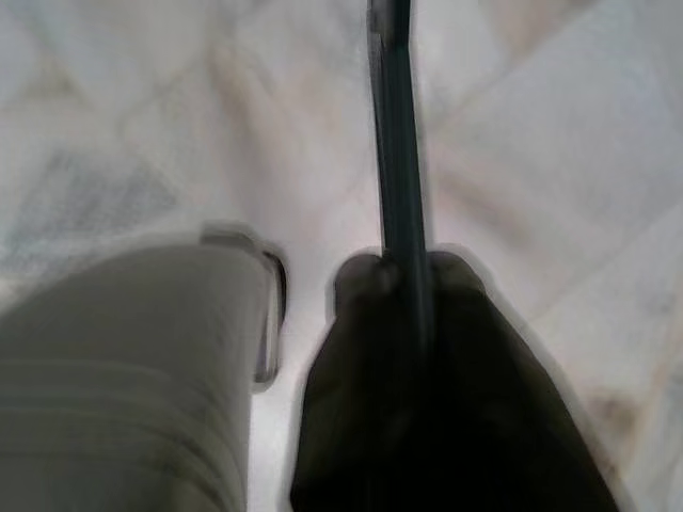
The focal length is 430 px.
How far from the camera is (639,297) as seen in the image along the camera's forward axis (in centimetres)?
65.9

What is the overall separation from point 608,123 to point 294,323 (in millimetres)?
559

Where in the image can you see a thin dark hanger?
(393, 128)

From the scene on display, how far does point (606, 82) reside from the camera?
64.3 centimetres

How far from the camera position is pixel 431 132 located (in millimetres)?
623

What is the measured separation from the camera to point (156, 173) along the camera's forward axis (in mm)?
596

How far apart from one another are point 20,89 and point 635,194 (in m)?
0.896

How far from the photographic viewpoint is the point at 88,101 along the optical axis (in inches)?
23.04

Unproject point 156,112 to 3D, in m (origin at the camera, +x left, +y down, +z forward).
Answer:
(0.256, -0.190, 0.593)

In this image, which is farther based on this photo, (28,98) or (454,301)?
(28,98)

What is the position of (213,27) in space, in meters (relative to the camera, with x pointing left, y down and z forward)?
(0.177, -0.310, 0.597)

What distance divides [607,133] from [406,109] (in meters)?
0.697

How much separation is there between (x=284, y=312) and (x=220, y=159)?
0.234m

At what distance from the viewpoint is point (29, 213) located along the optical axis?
586mm

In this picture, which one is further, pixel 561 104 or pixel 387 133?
pixel 561 104

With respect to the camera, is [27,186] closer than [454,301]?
No

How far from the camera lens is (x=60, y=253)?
0.591 meters

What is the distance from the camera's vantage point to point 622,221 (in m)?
0.652
